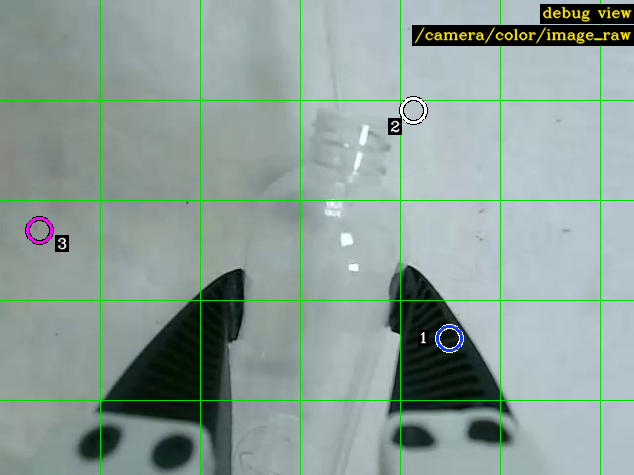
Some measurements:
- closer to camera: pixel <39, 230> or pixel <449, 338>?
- pixel <449, 338>
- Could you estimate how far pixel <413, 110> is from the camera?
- about 147 mm
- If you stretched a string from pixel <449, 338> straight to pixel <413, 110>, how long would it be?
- about 78 mm
